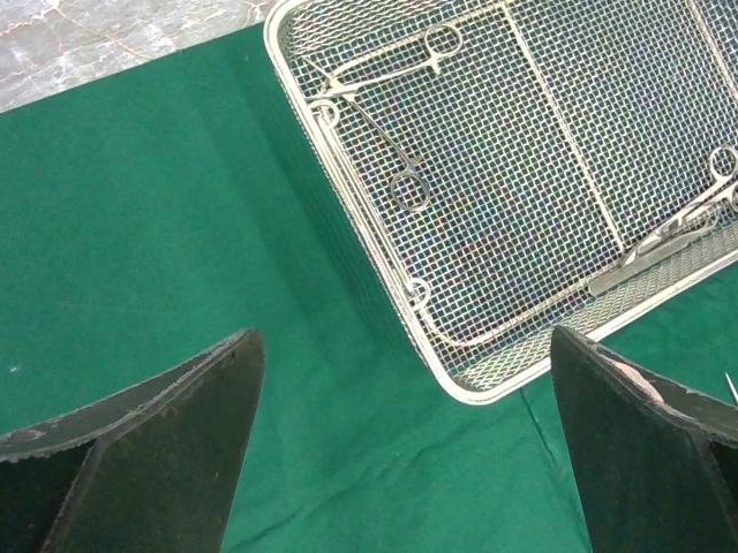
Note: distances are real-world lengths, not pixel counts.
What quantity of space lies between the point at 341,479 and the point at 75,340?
0.19 m

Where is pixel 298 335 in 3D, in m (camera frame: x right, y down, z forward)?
(-0.045, 0.039, 0.330)

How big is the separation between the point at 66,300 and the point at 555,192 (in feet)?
1.08

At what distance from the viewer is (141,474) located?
0.09 metres

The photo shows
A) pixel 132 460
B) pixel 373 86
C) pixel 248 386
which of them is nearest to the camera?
pixel 132 460

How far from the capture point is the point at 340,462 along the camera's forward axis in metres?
0.33

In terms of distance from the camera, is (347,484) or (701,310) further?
(701,310)

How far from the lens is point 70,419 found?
88mm

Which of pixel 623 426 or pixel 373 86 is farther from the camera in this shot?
pixel 373 86

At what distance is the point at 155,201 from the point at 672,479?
322 millimetres

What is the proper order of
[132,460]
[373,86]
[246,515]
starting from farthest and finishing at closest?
[373,86], [246,515], [132,460]

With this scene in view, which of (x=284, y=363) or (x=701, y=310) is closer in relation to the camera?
(x=284, y=363)

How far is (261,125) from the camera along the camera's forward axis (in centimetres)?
33.7

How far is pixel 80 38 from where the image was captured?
331 millimetres

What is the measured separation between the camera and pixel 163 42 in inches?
13.20

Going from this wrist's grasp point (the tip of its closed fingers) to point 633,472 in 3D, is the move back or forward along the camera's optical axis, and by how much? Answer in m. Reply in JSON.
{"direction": "back", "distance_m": 0.059}

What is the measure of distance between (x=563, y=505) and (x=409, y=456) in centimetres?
11.7

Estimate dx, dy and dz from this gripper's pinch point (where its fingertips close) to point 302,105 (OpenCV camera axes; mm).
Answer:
(-46, -111, 122)

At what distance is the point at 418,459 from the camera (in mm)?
331

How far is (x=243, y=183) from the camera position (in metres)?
0.33

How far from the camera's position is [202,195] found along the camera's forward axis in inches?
13.01

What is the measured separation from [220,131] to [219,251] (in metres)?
0.08

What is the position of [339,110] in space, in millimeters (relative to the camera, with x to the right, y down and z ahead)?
(-19, -112, 337)

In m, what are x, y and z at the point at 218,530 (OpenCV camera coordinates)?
(-0.034, 0.059, 0.117)

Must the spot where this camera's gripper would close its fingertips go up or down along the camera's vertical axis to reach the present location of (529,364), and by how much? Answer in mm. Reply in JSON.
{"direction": "down", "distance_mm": 33}

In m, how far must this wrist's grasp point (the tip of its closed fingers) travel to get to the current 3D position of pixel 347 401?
0.19

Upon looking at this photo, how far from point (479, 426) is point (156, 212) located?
254mm
